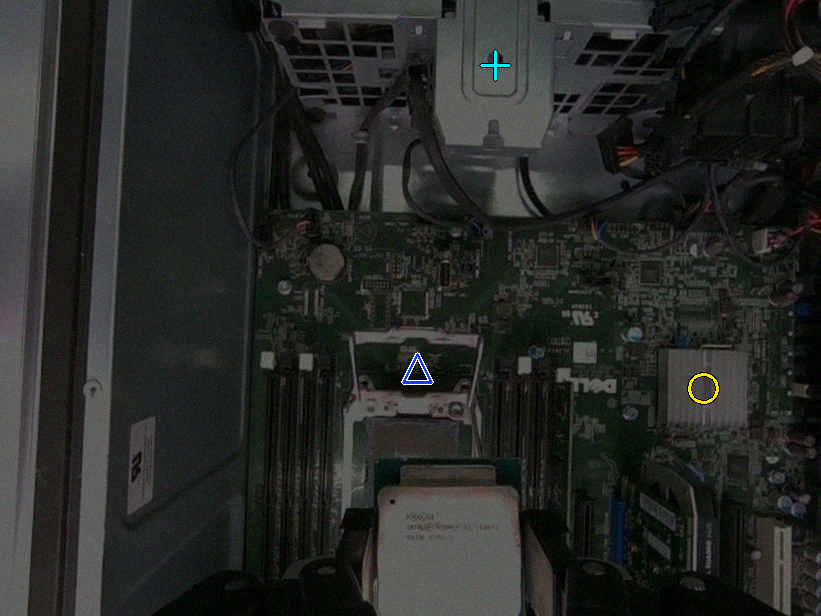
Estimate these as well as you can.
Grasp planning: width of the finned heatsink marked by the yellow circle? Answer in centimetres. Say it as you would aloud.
five centimetres
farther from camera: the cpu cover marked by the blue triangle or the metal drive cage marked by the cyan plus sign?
the cpu cover
